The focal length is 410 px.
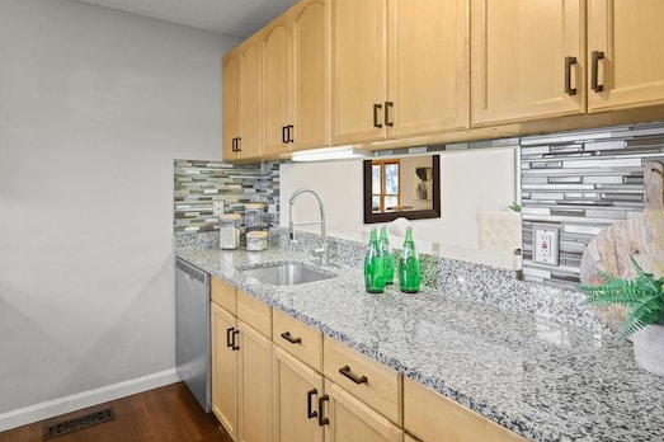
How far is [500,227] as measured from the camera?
64.7 inches

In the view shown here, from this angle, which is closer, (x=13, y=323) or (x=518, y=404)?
(x=518, y=404)

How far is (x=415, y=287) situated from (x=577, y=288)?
22.8 inches

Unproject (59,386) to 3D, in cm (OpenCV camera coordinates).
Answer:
(-162, 98, 239)

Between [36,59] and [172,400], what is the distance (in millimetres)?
2182

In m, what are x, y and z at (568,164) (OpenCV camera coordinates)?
(0.76, -0.18, 1.35)

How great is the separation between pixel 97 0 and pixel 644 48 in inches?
106

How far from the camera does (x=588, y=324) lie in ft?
4.23

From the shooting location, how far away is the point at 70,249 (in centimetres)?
238

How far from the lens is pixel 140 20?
2.55 meters

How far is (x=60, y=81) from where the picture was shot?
2300 millimetres

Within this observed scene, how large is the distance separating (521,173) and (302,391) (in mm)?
1111

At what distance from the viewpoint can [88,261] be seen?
2.45m

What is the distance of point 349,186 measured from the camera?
255 cm

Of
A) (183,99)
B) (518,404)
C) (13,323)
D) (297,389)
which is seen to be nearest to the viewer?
(518,404)

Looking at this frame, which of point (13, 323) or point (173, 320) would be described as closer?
point (13, 323)

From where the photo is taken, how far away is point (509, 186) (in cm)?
160

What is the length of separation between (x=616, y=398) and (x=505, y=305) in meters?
0.60

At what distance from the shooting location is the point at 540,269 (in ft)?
4.70

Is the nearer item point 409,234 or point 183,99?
point 409,234

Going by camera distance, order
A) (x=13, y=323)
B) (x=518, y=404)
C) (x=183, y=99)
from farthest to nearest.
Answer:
(x=183, y=99) → (x=13, y=323) → (x=518, y=404)

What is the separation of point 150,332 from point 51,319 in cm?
58

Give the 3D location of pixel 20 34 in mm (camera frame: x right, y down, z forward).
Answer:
(-1736, -1039, 2173)
